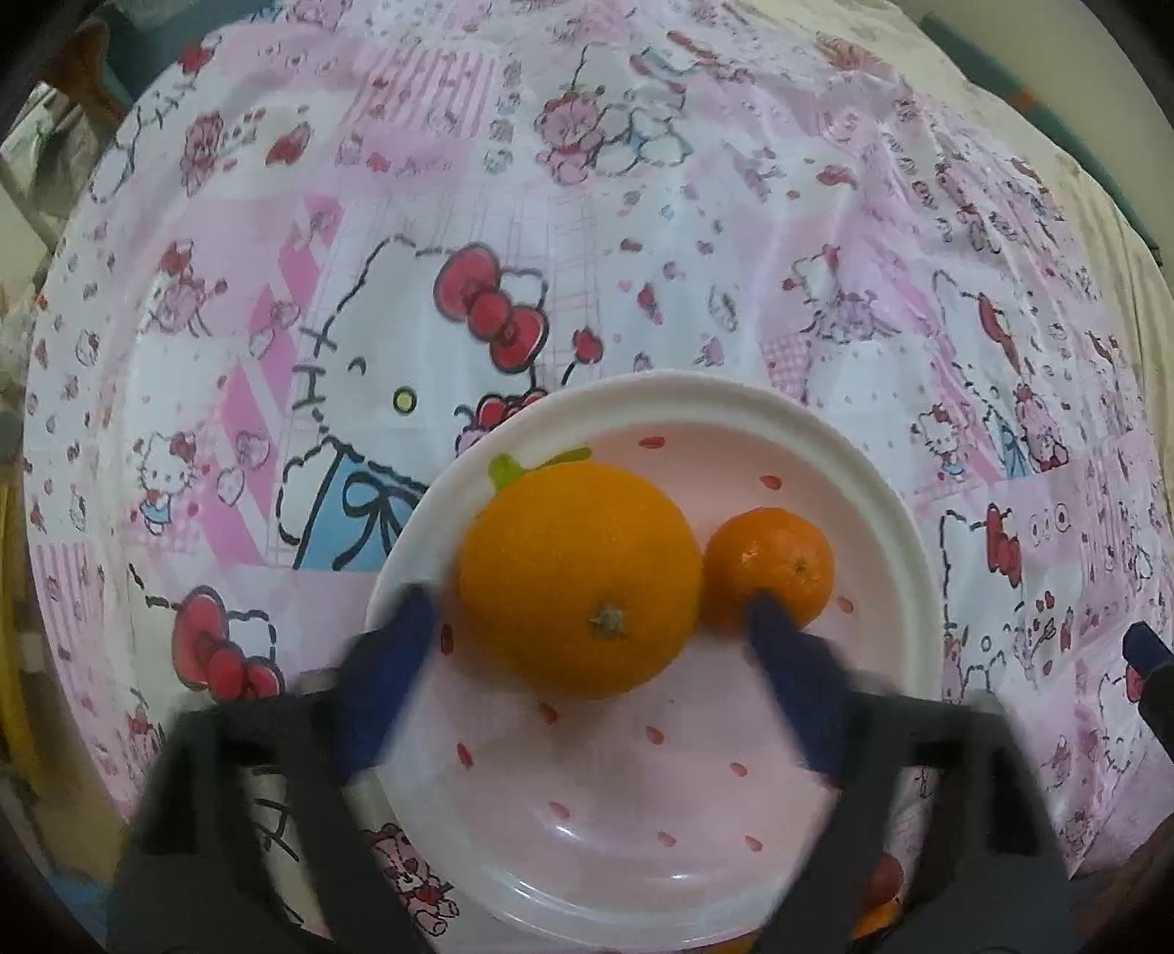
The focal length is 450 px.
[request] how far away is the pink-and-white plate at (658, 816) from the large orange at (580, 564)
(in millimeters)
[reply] 105 mm
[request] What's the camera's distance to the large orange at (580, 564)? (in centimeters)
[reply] 9.5 cm
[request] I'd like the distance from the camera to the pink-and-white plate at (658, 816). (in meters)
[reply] 0.121 m
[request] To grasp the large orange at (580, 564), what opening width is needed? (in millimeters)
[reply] 60 mm
